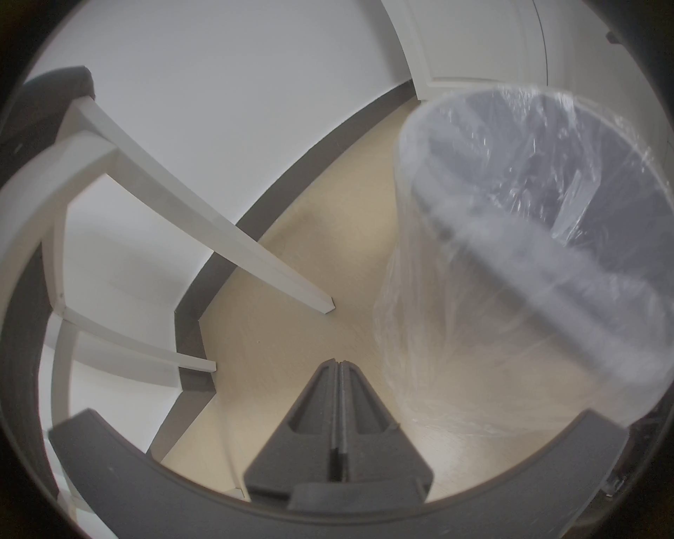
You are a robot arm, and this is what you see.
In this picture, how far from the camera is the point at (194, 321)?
About 51.4 cm
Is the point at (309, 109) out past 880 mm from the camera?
No
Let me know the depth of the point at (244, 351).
About 38.1 cm
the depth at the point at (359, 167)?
About 51.9 cm
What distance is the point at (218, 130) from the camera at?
About 33.7 cm
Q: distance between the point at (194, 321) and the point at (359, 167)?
About 75.2 cm
